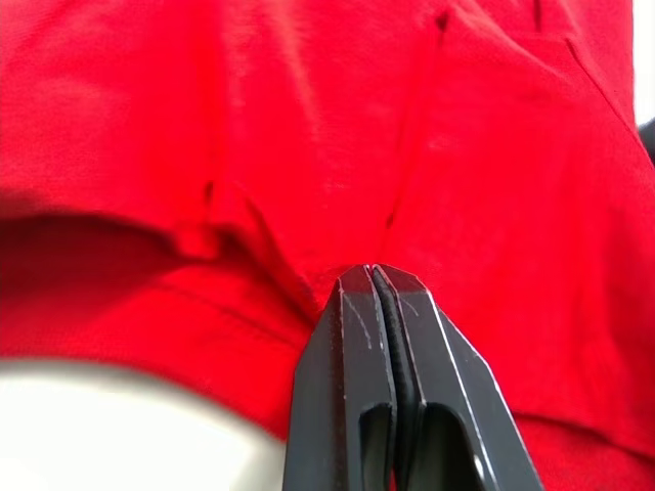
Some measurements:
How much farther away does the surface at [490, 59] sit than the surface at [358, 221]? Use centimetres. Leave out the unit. 3.1
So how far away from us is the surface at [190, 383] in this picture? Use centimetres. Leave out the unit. 8.4
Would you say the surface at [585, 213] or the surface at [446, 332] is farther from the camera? surface at [585, 213]
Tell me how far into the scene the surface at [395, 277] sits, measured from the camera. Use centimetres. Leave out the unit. 7.9
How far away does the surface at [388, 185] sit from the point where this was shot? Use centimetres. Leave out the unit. 10.9
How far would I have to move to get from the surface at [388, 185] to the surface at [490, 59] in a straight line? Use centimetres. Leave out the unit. 6.3
